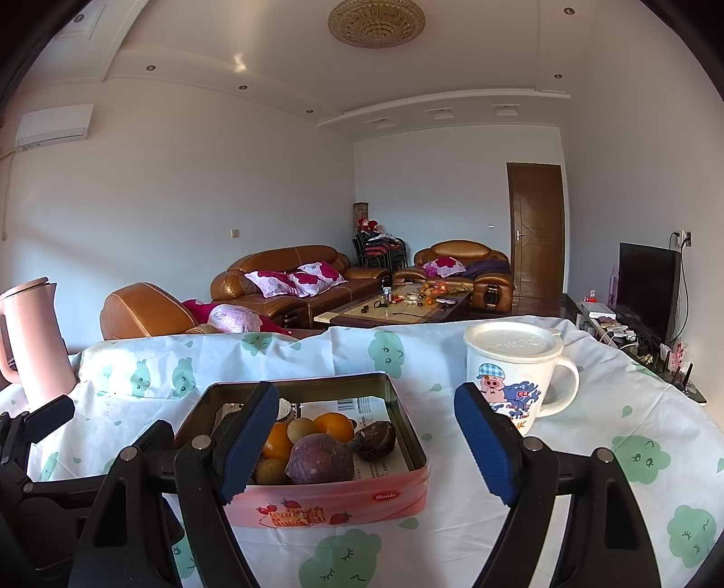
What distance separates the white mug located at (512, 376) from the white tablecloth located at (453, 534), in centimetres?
13.1
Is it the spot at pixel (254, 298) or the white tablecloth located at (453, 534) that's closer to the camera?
white tablecloth located at (453, 534)
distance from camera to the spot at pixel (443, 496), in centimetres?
17.3
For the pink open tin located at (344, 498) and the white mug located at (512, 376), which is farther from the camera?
white mug
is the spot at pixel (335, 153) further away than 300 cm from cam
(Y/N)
Y
